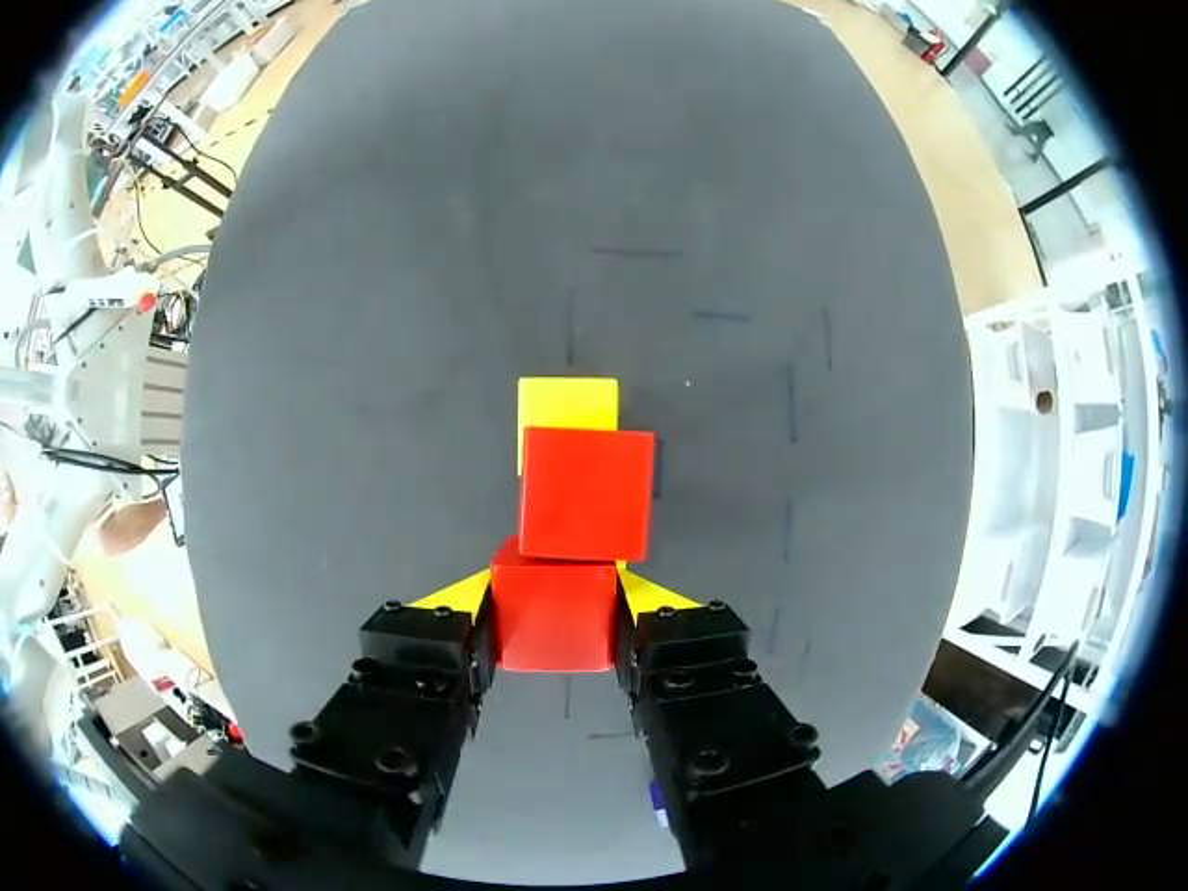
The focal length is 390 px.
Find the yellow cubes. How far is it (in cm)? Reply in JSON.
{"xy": [567, 400], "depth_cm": 11.7}
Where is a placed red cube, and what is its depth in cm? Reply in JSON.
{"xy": [589, 492], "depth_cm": 8.4}
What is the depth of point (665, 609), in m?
0.08
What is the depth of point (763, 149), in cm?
20.3
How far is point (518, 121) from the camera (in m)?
0.21
